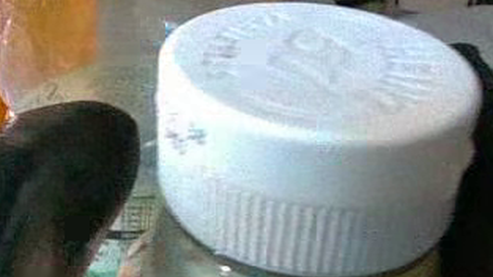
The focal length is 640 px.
gripper opening for the white screw lid (inches): 1.3
the white screw lid depth (inches): 2.4
